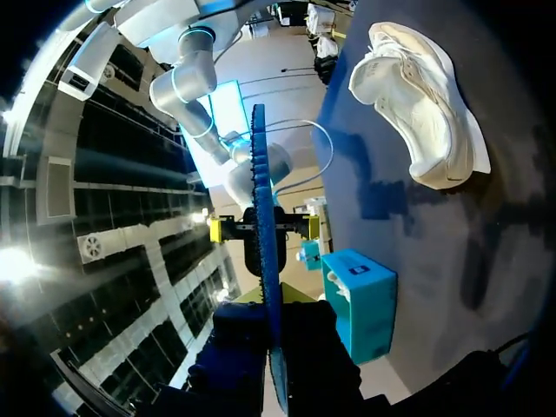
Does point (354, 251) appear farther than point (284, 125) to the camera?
No

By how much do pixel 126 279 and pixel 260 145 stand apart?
4.722 metres

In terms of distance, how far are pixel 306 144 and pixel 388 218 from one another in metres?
1.931

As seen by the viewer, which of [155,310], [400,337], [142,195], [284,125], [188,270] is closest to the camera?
[400,337]

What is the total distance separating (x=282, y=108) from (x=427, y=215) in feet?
7.282

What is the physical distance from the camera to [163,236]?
448.7 cm

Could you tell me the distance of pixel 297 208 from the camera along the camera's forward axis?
211.9cm

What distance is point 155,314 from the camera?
3422 millimetres

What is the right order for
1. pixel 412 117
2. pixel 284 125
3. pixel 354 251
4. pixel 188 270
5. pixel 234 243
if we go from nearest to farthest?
pixel 412 117, pixel 354 251, pixel 284 125, pixel 234 243, pixel 188 270

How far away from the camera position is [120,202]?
3196 mm

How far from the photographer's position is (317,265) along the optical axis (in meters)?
1.884

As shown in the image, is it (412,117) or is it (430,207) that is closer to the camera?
(412,117)

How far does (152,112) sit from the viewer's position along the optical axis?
4.054 meters

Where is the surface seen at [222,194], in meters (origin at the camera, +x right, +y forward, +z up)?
(-0.688, 2.286, 0.239)

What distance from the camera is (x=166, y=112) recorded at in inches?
15.84

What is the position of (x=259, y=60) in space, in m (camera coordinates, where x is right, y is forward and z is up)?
(-0.234, 1.867, 2.086)

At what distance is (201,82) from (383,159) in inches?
19.27

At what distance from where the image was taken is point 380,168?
39.7 cm

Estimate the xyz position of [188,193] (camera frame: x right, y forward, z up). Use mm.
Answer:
(-3065, 5916, 683)

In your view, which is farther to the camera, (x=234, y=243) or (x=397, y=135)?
(x=234, y=243)

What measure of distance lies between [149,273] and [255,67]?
4914 millimetres

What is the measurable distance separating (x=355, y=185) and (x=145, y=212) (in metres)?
5.055

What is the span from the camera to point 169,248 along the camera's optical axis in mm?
4628
